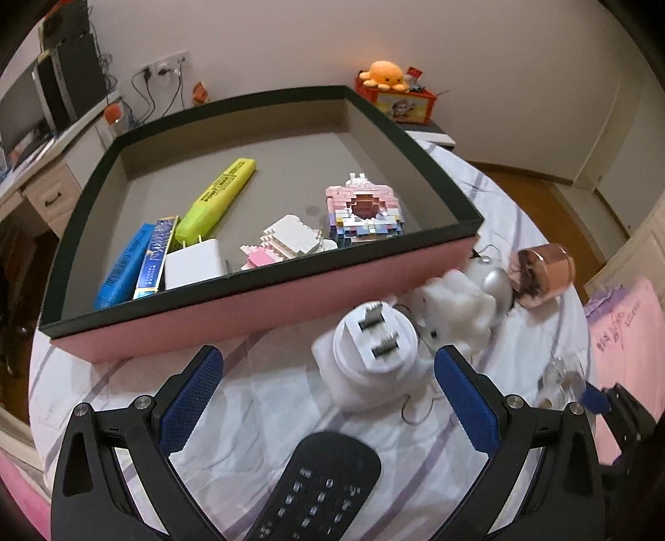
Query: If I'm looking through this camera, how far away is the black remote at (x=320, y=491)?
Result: 9.1 cm
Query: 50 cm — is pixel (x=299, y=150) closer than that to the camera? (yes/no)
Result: yes
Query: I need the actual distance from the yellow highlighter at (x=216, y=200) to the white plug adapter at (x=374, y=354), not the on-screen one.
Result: 16.0 cm
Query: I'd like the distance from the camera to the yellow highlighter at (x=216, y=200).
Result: 18.0 cm
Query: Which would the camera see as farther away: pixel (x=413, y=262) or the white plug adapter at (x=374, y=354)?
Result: pixel (x=413, y=262)
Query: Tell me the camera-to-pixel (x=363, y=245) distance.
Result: 11.1 cm
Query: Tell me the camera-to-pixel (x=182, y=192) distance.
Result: 20.9 cm
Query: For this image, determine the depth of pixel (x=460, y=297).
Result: 11.5 cm
